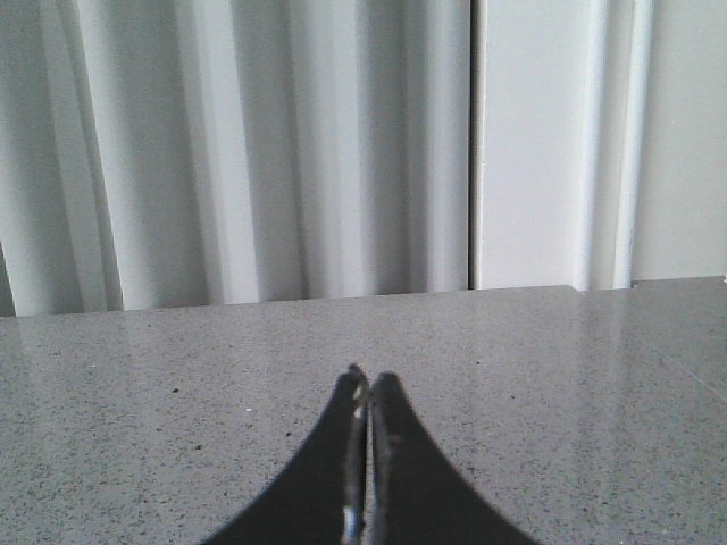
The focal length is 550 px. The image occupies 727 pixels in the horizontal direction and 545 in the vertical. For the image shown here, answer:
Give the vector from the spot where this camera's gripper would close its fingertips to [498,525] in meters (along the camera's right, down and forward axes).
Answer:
(0.015, 0.000, -0.051)

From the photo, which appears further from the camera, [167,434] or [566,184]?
[566,184]

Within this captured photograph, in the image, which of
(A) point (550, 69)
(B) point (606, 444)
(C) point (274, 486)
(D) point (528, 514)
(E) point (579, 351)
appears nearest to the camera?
(C) point (274, 486)

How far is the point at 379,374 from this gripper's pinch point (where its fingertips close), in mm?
338

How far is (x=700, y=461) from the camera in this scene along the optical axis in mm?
340

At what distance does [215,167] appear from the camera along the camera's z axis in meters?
0.629

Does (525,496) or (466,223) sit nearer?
(525,496)

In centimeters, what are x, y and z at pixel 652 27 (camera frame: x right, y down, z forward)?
(30.1, -24.6, 59.2)

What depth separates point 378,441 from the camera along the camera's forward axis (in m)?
0.088

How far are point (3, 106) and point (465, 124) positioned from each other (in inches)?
19.57

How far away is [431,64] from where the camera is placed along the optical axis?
0.605 m

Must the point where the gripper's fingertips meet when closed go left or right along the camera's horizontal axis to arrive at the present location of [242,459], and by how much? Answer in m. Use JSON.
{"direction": "left", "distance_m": 0.081}

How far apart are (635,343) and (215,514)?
15.29 inches

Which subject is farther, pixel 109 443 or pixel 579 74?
pixel 579 74

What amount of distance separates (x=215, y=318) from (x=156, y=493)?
0.970 feet

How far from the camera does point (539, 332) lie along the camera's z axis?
54.3 centimetres

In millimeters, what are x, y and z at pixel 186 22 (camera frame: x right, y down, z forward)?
(-188, -248, 583)

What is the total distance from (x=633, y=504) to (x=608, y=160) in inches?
16.66

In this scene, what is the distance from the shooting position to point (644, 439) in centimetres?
36.4

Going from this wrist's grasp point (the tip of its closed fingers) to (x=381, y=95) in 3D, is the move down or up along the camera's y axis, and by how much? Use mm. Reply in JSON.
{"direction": "up", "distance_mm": 215}

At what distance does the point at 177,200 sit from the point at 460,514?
24.85 inches

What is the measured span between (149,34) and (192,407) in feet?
1.302

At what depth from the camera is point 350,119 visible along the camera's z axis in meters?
0.619

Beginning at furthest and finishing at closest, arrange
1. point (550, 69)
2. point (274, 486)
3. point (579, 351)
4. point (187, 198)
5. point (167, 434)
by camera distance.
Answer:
point (187, 198)
point (550, 69)
point (579, 351)
point (167, 434)
point (274, 486)

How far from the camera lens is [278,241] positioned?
66.0cm

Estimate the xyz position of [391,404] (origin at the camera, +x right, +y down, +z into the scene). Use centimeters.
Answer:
(0.4, 2.5, 9.7)

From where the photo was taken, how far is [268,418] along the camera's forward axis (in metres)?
0.405
